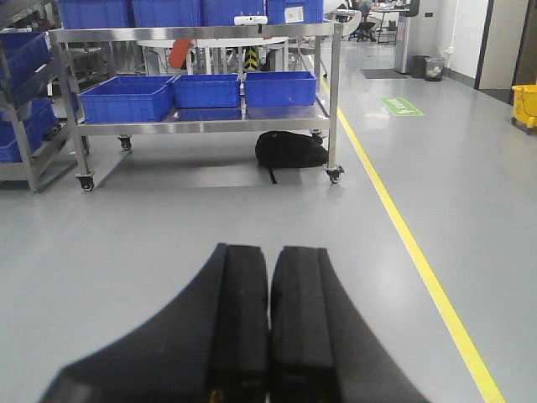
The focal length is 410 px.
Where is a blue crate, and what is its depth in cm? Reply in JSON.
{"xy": [282, 88], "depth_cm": 255.5}
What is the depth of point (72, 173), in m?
2.613
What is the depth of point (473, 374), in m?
1.200
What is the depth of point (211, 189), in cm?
235.5
